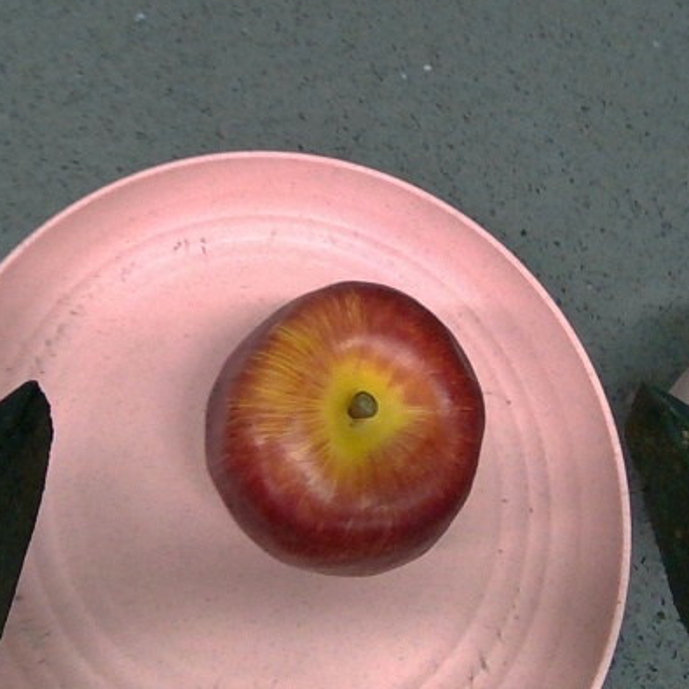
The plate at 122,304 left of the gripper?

yes

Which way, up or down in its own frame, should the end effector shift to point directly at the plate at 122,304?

down

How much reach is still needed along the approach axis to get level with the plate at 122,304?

13.9 centimeters

